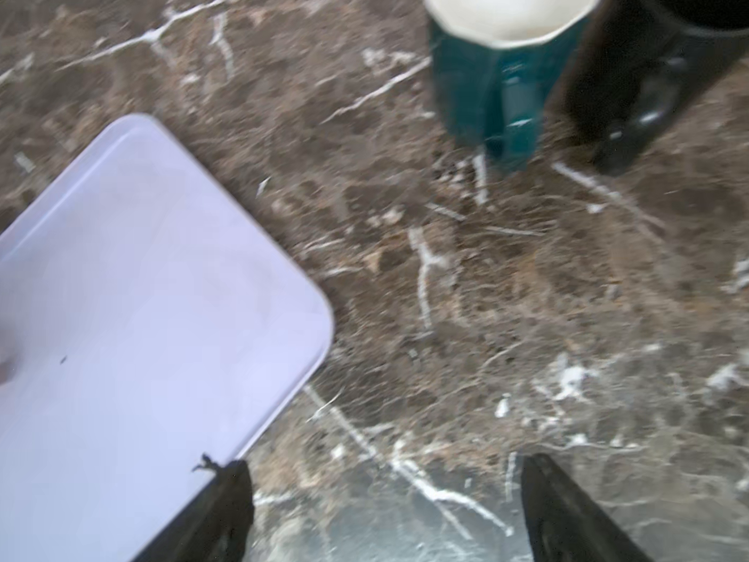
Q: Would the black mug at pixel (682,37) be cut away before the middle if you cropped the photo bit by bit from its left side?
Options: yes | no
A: no
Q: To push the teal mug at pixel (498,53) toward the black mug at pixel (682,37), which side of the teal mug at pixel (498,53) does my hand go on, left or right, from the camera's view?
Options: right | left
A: left
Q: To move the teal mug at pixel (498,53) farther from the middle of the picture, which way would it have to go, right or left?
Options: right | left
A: right
